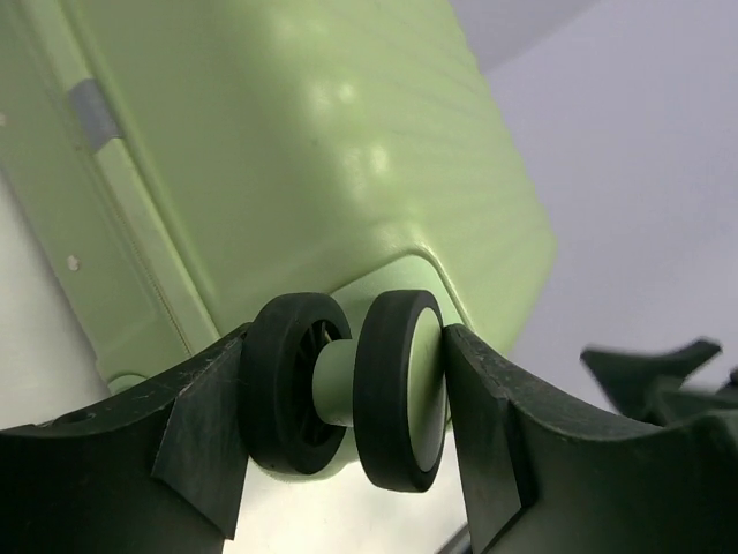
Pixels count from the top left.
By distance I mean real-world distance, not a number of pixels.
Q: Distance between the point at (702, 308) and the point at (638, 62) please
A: 41.8 centimeters.
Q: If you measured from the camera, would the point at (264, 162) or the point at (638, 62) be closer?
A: The point at (264, 162).
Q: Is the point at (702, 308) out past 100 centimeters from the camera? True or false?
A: False.
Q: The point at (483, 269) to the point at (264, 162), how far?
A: 12.5 centimeters.
